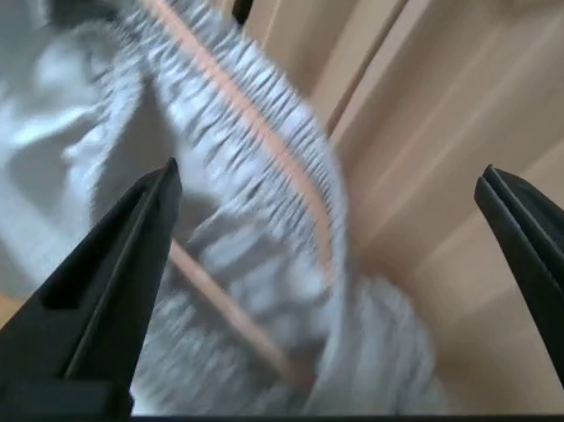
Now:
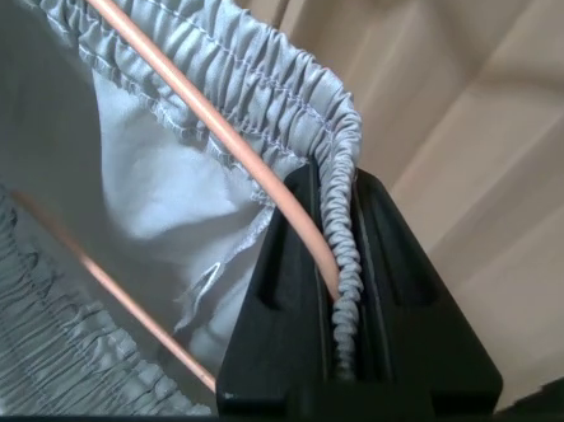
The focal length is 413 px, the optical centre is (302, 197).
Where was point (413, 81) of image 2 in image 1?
[535, 95]
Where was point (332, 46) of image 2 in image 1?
[450, 46]
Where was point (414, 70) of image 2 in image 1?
[539, 83]
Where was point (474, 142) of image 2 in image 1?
out of view
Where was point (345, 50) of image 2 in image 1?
[464, 52]
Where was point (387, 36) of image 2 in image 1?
[515, 42]
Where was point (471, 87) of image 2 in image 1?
out of view
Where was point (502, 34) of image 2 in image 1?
out of view
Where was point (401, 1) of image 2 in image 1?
[541, 7]
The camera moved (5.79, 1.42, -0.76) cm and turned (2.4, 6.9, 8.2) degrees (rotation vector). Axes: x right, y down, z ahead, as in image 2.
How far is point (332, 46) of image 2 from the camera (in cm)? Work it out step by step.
In image 1: (450, 46)
Lens distortion: small
Without the rotation = (450, 46) rotated by (-2.4, -6.9, -8.2) degrees = (374, 55)
Disparity in x = 374 - 332 = 42 px
Pixels from centre = 374 - 302 = 72 px
Depth = (focal length × move right - pixels from centre × move ahead) / disparity = (413 × 5.79 - 72 × (-0.76)) / 42 = (2391.27 - (-54.72)) / 42 = 2445.99 / 42 = 58.2 cm
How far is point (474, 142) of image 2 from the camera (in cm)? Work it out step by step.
In image 1: out of view, so can't triangulate
Depth by eye ≈ 53.2 cm
